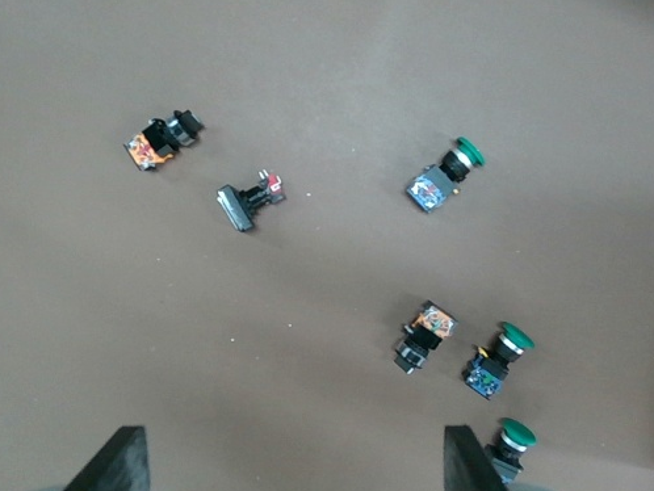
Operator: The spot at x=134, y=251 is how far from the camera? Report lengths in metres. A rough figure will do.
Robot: 0.56 m
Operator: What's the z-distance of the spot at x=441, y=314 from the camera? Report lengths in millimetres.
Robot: 529 mm
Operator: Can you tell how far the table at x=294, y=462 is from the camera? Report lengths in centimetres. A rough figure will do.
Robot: 58 cm
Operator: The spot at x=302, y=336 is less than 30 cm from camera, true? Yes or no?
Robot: No
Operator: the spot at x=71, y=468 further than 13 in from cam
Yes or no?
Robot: Yes
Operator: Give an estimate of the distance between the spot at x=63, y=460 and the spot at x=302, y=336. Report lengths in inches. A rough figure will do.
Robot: 13 in
